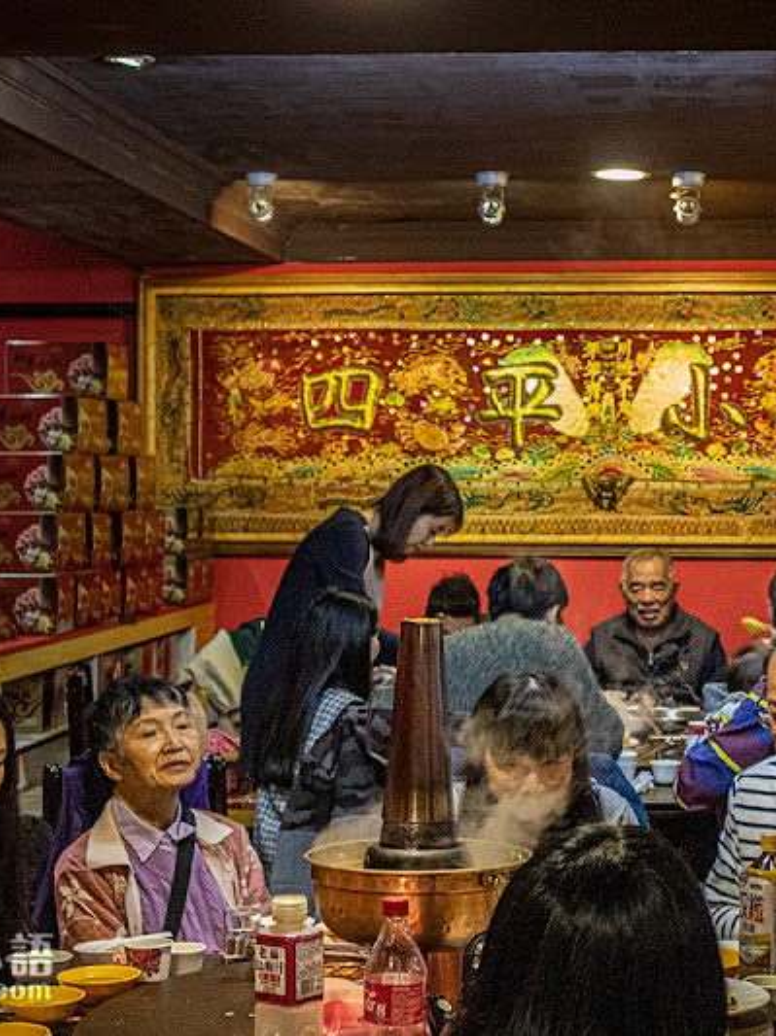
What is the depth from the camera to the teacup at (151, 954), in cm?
277.3
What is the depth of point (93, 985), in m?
2.574
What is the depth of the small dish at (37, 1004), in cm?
246.3
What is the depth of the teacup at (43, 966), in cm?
267.0
